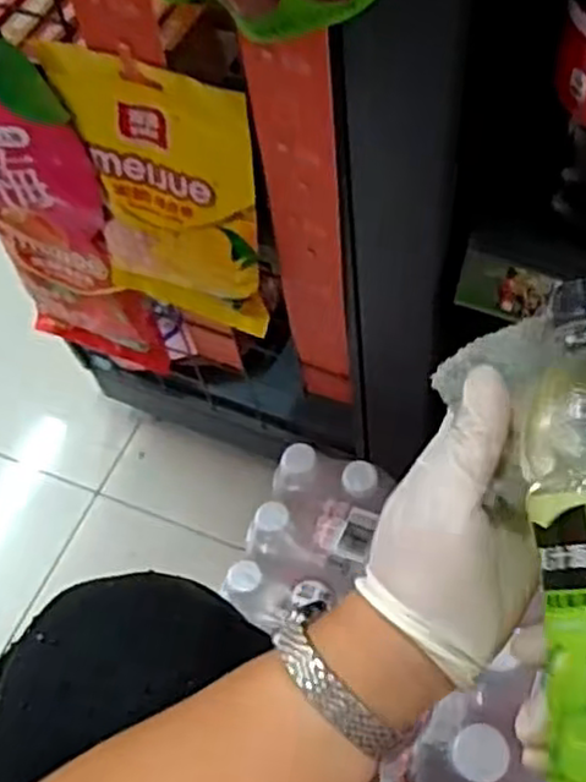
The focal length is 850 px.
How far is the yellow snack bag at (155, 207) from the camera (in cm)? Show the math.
Opposite edges: (37, 44), (262, 337)
True size ≈ 25.8 cm
Size in pixels = √((262 − 37)² + (337 − 44)²) = 369 px
Depth = focal length × true size / size in pixels = 850 × 25.8 / 369 = 59.4 cm
